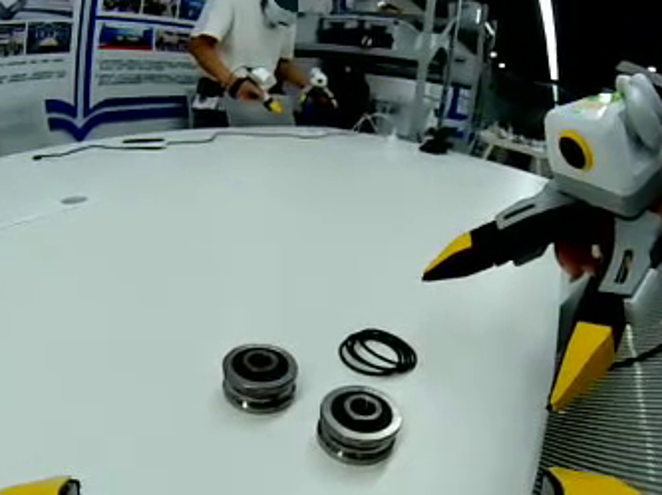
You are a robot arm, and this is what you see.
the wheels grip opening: 0.040 metres
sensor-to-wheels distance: 0.223 metres
